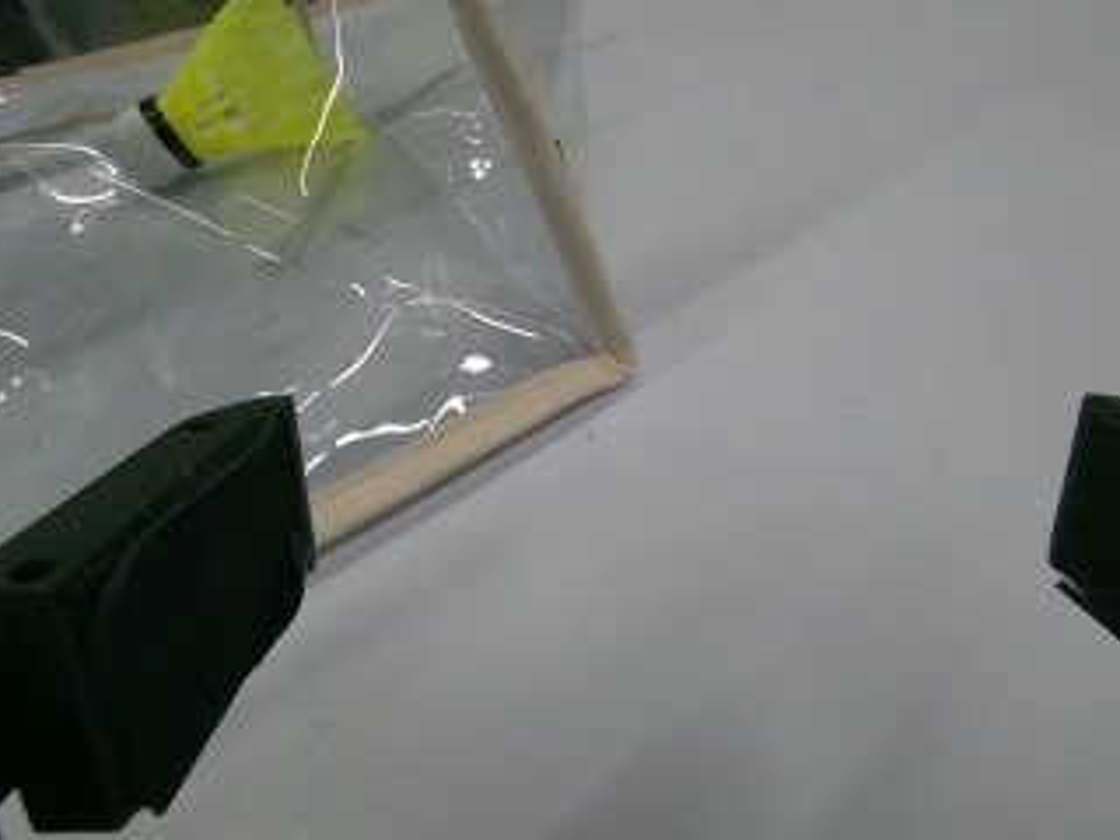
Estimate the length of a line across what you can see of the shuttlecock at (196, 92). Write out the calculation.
True size ≈ 6.9 cm
Edge pixels: (125, 109), (323, 63)
Apparent size = √((323 − 125)² + (109 − 63)²) = 203 px
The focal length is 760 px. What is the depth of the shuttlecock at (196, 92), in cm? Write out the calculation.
Depth = focal length × true size / apparent size = 760 × 6.9 / 203 = 25.8 cm
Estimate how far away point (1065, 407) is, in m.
0.196
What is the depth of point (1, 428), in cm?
19.0
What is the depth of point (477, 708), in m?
0.141
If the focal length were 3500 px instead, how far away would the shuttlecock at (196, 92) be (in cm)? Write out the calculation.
Depth = focal length × true size / apparent size = 3500 × 6.9 / 203 = 119.0 cm
